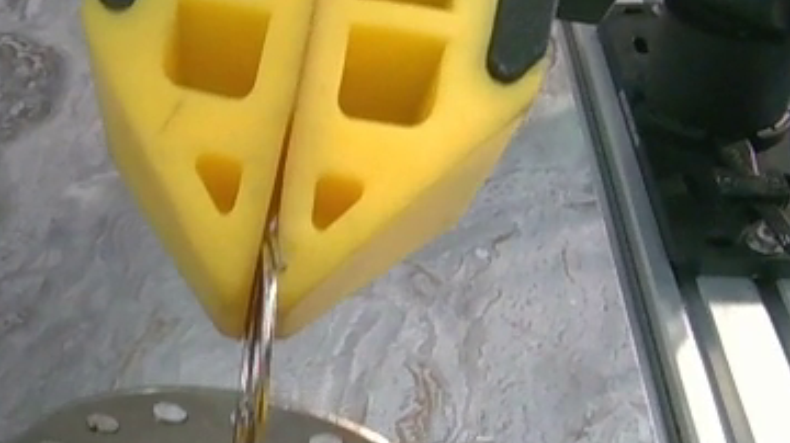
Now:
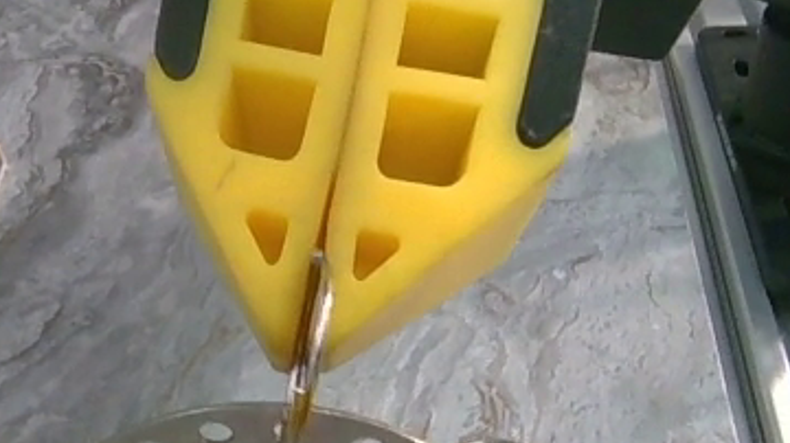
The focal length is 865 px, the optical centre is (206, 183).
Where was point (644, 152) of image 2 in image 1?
[554, 129]
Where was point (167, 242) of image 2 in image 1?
[96, 233]
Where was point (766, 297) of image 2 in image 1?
[670, 268]
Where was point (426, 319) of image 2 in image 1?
[358, 303]
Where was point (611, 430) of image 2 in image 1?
[536, 405]
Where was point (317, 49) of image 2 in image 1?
moved
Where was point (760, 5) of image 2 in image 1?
out of view
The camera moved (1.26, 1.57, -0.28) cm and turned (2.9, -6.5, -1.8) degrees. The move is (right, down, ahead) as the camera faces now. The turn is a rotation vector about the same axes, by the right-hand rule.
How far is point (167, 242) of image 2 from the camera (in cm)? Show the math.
Same point in image 1: (96, 233)
Lens distortion: small
Without the rotation = (96, 233) rotated by (-2.9, 6.5, 1.8) degrees = (192, 275)
Parallax in y = 275 - 242 = 33 px
Pixels from centre = 275 - 183 = 92 px
Depth = (focal length · move down - pixels from centre · move ahead) / parallax = (865 · 1.57 - 92 · (-0.28)) / 33 = (1358.05 - (-25.76)) / 33 = 1383.81 / 33 = 41.9 cm
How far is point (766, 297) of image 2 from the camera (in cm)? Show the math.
Same point in image 1: (670, 268)
Lens distortion: too large to triangulate
Estimated depth ≈ 33.3 cm
